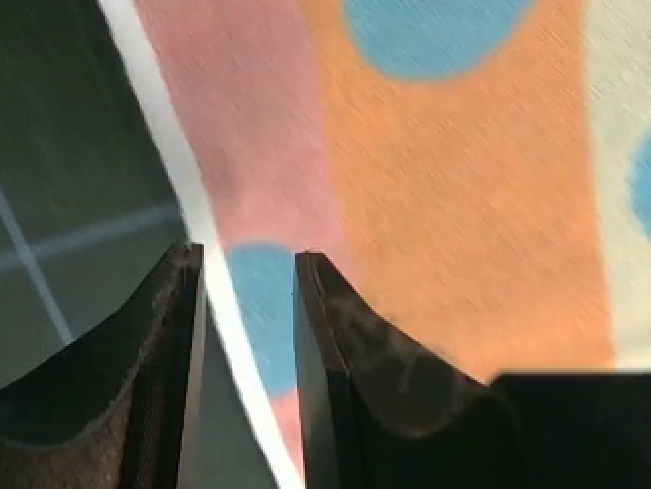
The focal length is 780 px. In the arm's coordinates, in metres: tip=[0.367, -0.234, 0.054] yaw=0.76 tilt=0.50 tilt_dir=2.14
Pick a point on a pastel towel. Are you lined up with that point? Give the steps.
Pastel towel: at (537, 52)
Going straight down, the gripper lands at: (234, 198)
Offset right in the picture ≈ 0.068 m
Offset up in the picture ≈ 0.032 m
Picture right, in the arm's axes = (cos(yaw), sin(yaw)) = (cos(0.76), sin(0.76)) = (0.725, 0.689)
Picture up, in the arm's axes = (-sin(yaw), cos(yaw)) = (-0.689, 0.725)
Move = offset right × picture right + offset up × picture up = 0.068 × (0.725, 0.689) + 0.032 × (-0.689, 0.725) = (0.027, 0.070) m
Target = tip + move = (0.367, -0.234) + (0.027, 0.070) = (0.394, -0.164) m
Length of the move = √(0.027² + 0.070²) = 0.075 m
Lined up (within 0.02 m)? 0.075 ≥ 0.02, so no
